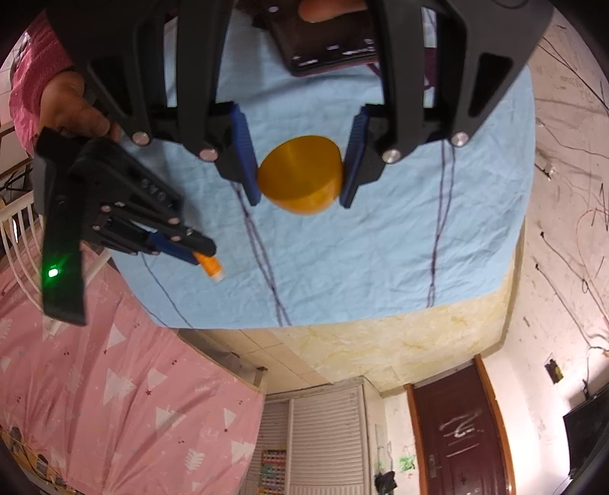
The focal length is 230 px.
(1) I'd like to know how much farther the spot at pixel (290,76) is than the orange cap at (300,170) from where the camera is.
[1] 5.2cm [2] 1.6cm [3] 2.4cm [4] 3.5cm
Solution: [1] 5.2cm
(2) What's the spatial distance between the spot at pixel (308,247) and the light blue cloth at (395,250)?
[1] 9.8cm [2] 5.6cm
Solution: [1] 9.8cm
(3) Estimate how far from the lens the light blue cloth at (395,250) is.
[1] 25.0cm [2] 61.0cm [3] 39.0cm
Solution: [1] 25.0cm
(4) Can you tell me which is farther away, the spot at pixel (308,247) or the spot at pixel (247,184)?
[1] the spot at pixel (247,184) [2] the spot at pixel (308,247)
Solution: [2] the spot at pixel (308,247)
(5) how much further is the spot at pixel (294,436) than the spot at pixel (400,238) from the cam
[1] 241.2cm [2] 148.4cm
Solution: [2] 148.4cm
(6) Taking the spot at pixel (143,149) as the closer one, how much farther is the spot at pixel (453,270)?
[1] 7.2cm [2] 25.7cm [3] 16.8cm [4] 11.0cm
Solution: [1] 7.2cm
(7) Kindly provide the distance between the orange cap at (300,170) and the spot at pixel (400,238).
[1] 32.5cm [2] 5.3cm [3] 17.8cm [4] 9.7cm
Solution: [3] 17.8cm
